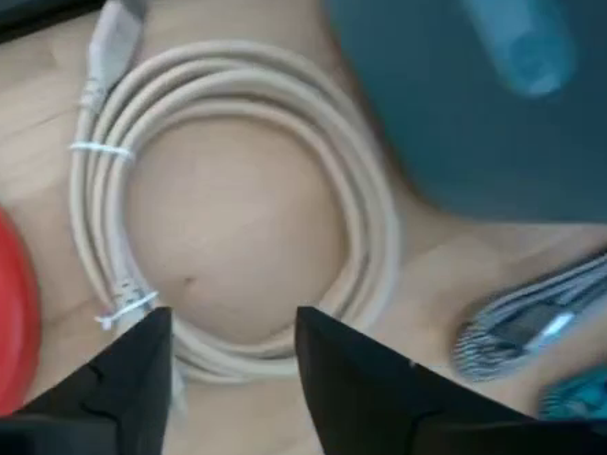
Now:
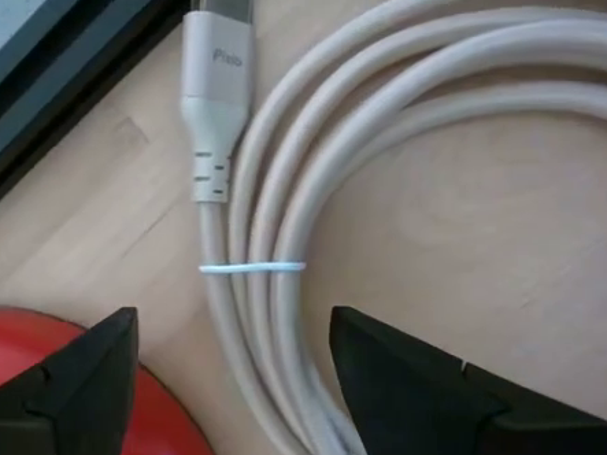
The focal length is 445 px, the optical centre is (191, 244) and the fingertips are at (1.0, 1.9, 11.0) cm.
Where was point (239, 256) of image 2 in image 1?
[98, 143]
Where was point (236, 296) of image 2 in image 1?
[88, 169]
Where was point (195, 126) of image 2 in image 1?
[94, 61]
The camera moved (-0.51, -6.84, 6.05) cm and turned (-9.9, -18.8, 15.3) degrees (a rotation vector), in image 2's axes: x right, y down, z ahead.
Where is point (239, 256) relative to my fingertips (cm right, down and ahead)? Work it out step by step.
Same point in image 1: (98, 143)
Lens distortion: small
Corrected for the turn = (98, 143) rotated by (9.9, 18.8, -15.3) degrees = (209, 72)
Parallax in y = 72 - 256 = -184 px
Pixels from centre = 72 - 244 = -172 px
Depth = (focal length · move down - pixels from centre · move ahead) / parallax = (445 · (-6.84) - (-172) · 6.05) / (-184) = (-3043.8 - (-1040.6)) / (-184) = -2003.2 / (-184) = 10.9 cm
Right of the camera = (x - centre x) · depth / focal length = (239 - 191) · 10.9 / 445 = 1.2 cm
Down from the camera = (y - centre y) · depth / focal length = (256 - 244) · 10.9 / 445 = 0.3 cm
From the fingertips = (right, down, depth) - fingertips = (1.2, 0.3, 10.9) - (1.0, 1.9, 11.0) = (0.2, -1.6, -0.1) cm
Is that point where the fingertips would close? maybe
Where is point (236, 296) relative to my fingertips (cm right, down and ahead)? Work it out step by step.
Same point in image 1: (88, 169)
Lens distortion: small
Corrected for the turn = (88, 169) rotated by (9.9, 18.8, -15.3) degrees = (207, 102)
Parallax in y = 102 - 296 = -194 px
Pixels from centre = 102 - 244 = -142 px
Depth = (focal length · move down - pixels from centre · move ahead) / parallax = (445 · (-6.84) - (-142) · 6.05) / (-194) = (-3043.8 - (-859.1)) / (-194) = -2184.7 / (-194) = 11.3 cm
Right of the camera = (x - centre x) · depth / focal length = (236 - 191) · 11.3 / 445 = 1.1 cm
Down from the camera = (y - centre y) · depth / focal length = (296 - 244) · 11.3 / 445 = 1.3 cm
From the fingertips = (right, down, depth) - fingertips = (1.1, 1.3, 11.3) - (1.0, 1.9, 11.0) = (0.1, -0.6, 0.3) cm
Is that point where the fingertips would close? yes
